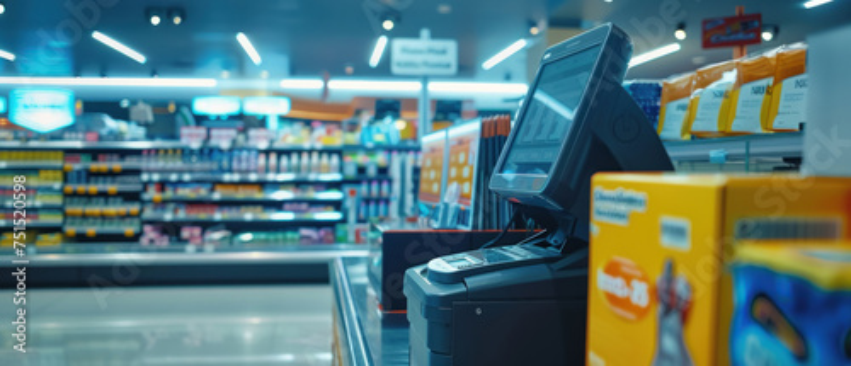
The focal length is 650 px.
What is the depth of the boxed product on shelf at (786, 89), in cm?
125.6
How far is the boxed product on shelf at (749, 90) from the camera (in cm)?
134.6
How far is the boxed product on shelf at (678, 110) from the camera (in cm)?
166.6
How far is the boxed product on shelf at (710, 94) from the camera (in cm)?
148.2
